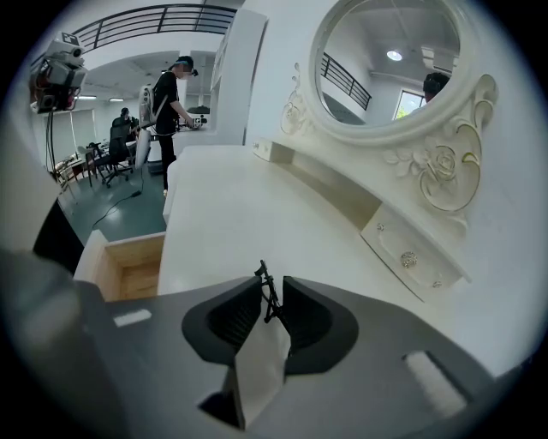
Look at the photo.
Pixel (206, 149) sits 53.7 centimeters from the camera.
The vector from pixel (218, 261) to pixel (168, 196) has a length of 26.9 centimeters.
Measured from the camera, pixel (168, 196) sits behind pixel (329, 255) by 9.9 centimeters.
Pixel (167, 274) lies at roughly 12.3 centimeters from the camera.
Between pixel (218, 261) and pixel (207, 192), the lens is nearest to pixel (218, 261).
